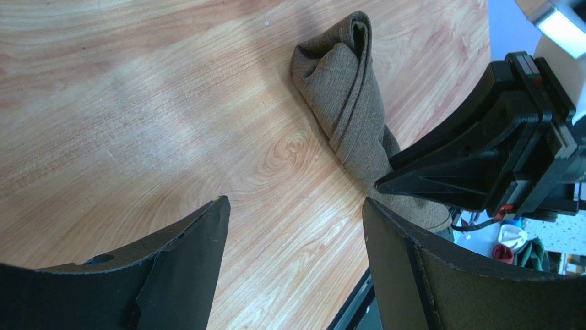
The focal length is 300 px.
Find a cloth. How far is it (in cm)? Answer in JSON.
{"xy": [511, 237], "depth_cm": 72.5}
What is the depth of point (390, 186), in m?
0.25
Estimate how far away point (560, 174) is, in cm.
17.1
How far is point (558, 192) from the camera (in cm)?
20.8
